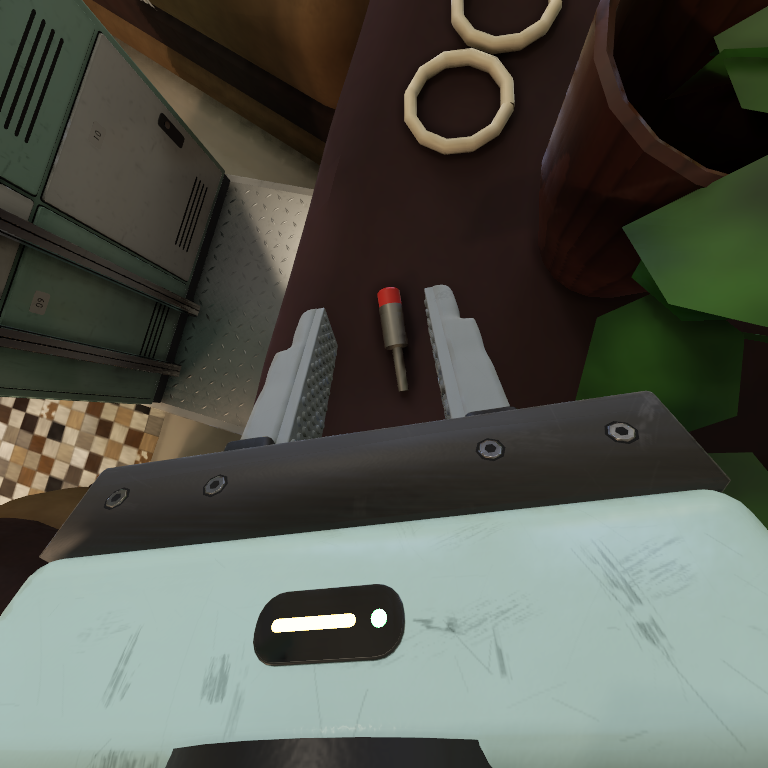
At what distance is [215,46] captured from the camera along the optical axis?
2.572 feet

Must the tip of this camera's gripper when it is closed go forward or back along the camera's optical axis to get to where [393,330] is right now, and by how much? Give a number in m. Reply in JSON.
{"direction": "forward", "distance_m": 0.049}

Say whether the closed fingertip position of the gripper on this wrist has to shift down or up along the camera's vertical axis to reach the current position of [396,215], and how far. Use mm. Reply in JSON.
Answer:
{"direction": "up", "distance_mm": 76}

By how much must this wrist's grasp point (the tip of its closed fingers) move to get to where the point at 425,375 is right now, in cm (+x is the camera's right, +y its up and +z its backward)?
(2.6, -2.3, -5.4)

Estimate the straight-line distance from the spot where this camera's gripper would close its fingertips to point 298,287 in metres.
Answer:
0.089

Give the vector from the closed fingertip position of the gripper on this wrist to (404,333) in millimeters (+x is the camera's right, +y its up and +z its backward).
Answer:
(14, 1, -51)

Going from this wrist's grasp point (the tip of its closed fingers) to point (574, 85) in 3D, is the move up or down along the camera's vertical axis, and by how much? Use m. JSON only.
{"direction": "up", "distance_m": 0.070}

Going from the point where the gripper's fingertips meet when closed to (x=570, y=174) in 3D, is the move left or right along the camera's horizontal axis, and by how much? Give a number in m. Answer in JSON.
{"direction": "right", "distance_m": 0.069}

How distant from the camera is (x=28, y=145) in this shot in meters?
0.459

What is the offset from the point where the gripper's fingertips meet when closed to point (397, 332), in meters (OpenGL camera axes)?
(0.010, 0.001, -0.049)

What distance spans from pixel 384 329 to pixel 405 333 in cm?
1.2

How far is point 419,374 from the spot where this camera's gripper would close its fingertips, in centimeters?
6.3

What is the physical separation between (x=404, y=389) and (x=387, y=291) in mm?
57

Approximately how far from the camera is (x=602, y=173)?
0.111 meters

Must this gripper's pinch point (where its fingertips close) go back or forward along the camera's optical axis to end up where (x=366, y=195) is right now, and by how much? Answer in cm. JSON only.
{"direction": "forward", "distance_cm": 6.8}

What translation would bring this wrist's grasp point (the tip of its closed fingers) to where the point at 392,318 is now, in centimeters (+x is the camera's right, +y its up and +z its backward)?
(0.7, 0.9, -5.0)

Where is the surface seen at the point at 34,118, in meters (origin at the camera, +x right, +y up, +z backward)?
(-0.452, 0.343, -0.458)

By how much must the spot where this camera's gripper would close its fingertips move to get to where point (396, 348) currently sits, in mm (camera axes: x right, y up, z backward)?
(9, -8, -52)

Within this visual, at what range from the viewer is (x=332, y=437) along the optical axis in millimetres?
70

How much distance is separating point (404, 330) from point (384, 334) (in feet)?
0.038
